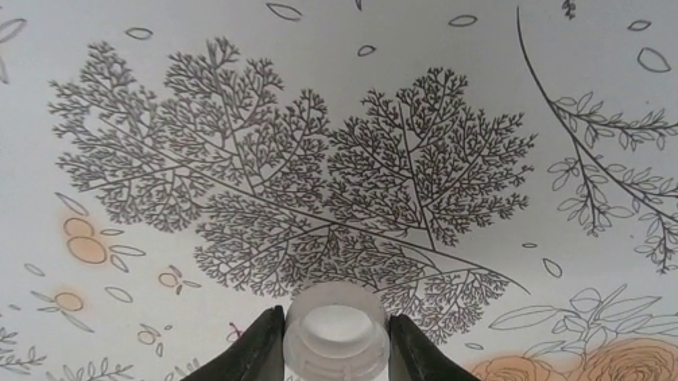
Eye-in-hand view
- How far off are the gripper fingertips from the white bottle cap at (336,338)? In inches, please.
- 0.3 in
